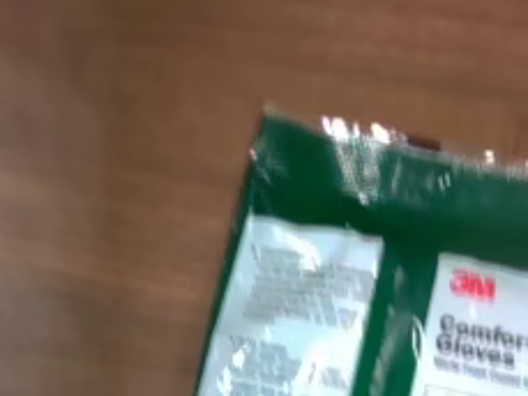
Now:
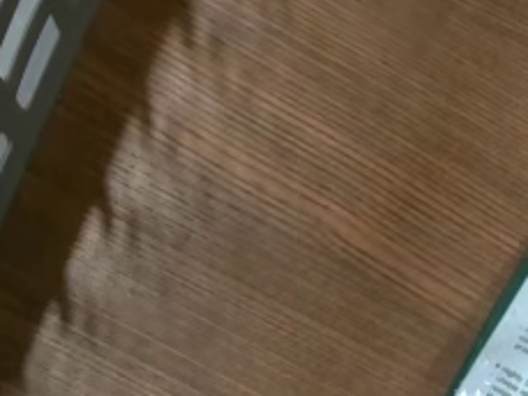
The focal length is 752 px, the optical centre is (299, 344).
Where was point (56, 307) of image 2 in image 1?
out of view
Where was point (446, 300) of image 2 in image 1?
[173, 297]
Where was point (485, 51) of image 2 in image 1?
[139, 61]
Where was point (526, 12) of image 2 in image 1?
[165, 13]
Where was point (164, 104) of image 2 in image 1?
out of view
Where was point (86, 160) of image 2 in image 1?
out of view
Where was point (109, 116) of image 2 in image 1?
out of view
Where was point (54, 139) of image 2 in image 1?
out of view
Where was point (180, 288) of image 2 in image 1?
out of view
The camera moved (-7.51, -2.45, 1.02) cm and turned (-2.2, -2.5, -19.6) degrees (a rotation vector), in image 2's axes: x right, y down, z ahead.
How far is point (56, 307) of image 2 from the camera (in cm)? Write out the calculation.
In image 1: out of view, so can't triangulate
Estimated depth ≈ 26.4 cm
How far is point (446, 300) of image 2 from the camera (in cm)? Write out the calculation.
In image 1: (173, 297)
Lens distortion: small
With the camera's turn undone = (173, 297) rotated by (2.2, 2.5, 19.6) degrees = (233, 235)
Disparity in x = 233 − 446 = -213 px
Pixels from centre = 233 − 299 = -66 px
Depth = (focal length × move right − pixels from centre × move ahead) / disparity = (752 × (-7.51) − (-66) × 1.02) / (-213) = (-5647.52 − (-67.32)) / (-213) = -5580.2 / (-213) = 26.2 cm
